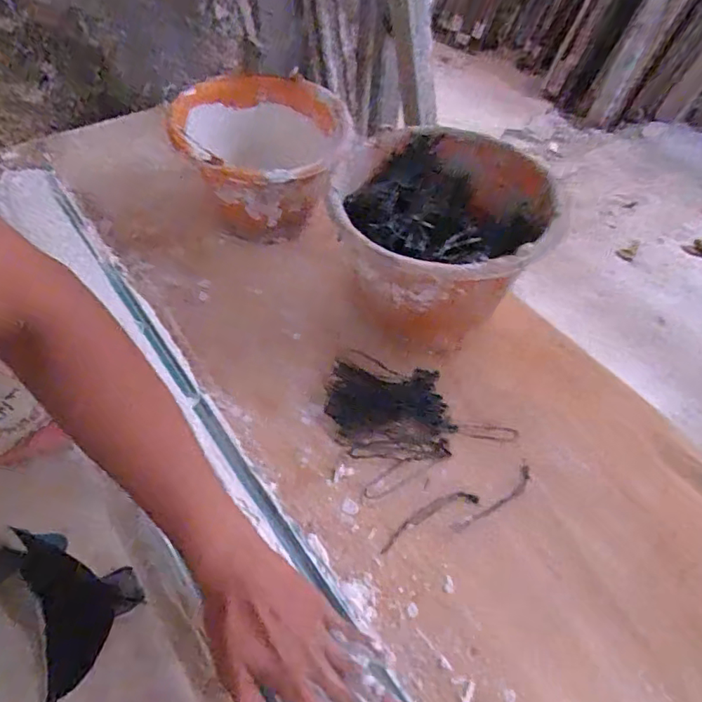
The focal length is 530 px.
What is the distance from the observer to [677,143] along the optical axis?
2.400 m

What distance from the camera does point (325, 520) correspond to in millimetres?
574

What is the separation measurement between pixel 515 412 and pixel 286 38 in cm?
98.4

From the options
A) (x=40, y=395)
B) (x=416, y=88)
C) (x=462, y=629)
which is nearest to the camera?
(x=40, y=395)

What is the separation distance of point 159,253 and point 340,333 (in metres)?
0.319

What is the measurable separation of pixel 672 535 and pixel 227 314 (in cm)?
60.2

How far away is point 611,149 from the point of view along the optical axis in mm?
2401

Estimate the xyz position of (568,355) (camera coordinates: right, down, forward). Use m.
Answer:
(0.287, 0.006, 0.707)

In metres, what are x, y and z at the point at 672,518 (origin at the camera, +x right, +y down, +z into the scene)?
(0.357, 0.186, 0.595)

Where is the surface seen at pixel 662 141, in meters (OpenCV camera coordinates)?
(1.400, -0.942, 2.403)

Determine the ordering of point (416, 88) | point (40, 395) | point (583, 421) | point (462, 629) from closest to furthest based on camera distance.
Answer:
point (40, 395), point (462, 629), point (583, 421), point (416, 88)

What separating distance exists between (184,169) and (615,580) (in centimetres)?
90.4

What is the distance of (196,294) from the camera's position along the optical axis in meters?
0.763

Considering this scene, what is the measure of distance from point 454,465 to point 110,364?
15.31 inches

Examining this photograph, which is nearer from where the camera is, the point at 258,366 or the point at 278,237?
the point at 258,366

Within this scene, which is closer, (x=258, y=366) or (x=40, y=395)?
(x=40, y=395)

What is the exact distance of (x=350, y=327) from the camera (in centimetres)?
71.2

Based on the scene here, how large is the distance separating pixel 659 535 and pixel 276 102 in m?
0.773

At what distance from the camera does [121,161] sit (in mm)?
1024

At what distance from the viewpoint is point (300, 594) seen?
432mm

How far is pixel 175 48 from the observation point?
1.189 m

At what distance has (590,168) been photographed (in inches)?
92.91
